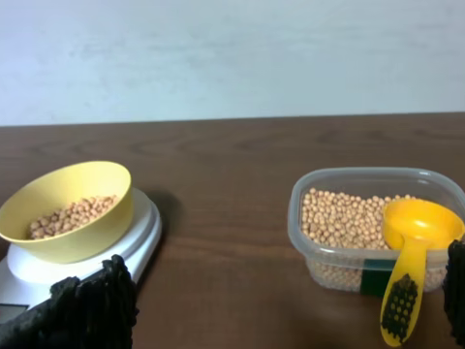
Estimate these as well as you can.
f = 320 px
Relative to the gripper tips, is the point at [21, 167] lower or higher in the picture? higher
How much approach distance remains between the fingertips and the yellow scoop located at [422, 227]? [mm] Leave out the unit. 164
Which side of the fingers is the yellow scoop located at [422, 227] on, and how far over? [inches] right by 5.0
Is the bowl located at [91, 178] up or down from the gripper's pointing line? down
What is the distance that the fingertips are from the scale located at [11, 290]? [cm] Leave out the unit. 33.1
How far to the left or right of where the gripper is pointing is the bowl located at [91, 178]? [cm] left by 21.5
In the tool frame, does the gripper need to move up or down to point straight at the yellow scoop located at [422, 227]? down
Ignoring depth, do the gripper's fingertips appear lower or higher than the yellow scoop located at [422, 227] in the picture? lower
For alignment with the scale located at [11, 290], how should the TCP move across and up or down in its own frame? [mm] left by 255, then down by 151
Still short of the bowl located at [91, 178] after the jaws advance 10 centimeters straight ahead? yes
